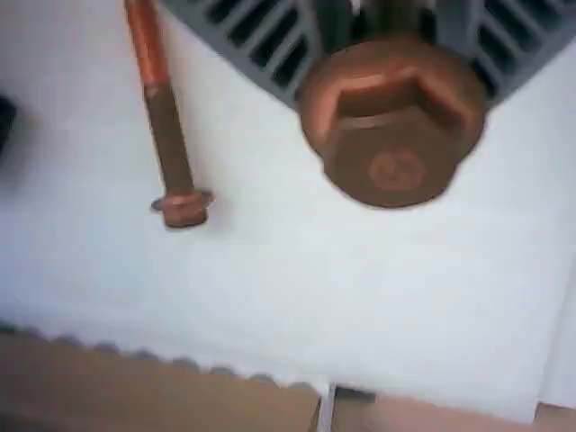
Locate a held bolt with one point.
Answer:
(393, 135)

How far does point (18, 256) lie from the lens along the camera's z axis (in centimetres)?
22.0

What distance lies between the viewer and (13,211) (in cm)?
22.2

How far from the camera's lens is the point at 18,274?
218mm
